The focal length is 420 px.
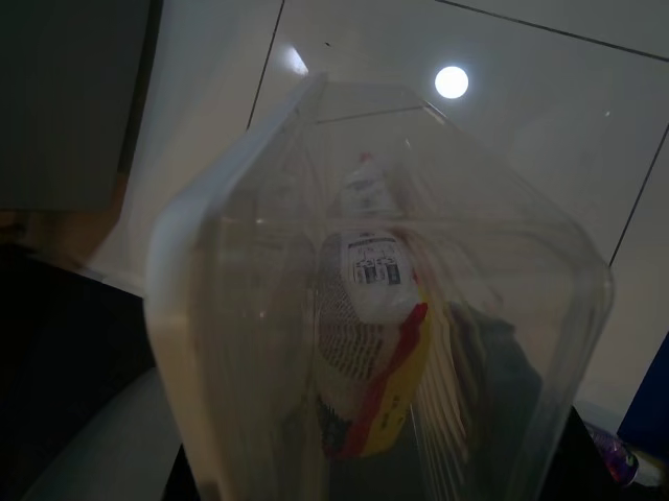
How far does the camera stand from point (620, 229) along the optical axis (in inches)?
21.35

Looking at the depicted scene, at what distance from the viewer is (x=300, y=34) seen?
0.618 meters

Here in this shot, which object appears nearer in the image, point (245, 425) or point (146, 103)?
point (245, 425)

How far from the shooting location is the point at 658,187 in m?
0.543

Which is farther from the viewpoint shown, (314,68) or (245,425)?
(314,68)

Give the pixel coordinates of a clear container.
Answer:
[313, 314]

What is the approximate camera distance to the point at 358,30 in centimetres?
60.8

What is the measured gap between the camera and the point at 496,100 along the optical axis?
22.38 inches

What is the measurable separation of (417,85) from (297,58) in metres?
0.180

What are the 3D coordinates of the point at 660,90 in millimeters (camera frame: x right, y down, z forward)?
(423, -202, 544)

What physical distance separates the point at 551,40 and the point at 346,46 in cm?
27.8

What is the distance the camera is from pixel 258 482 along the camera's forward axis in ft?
0.210

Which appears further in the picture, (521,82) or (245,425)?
(521,82)

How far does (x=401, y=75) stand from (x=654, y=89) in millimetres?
327

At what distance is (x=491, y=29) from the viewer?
57.4 cm

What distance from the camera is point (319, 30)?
614 millimetres

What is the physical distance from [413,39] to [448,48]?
5.1 centimetres

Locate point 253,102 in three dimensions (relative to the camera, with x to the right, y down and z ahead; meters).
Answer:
(-0.120, -0.214, 0.627)
